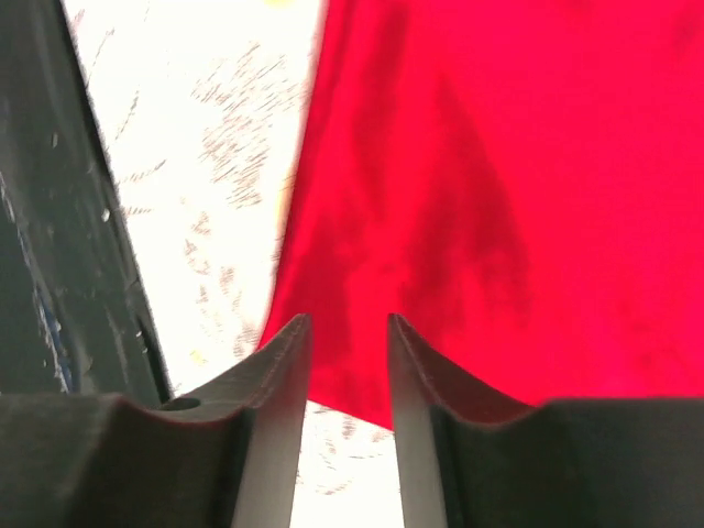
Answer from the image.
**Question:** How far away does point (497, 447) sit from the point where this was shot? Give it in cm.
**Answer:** 4.4 cm

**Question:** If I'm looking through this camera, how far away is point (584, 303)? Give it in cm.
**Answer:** 19.2 cm

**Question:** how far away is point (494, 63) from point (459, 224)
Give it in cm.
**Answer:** 7.0 cm

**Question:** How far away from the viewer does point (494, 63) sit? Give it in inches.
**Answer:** 7.2 in

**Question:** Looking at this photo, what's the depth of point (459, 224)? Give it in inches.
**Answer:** 7.8 in

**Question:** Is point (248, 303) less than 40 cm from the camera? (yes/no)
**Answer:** yes

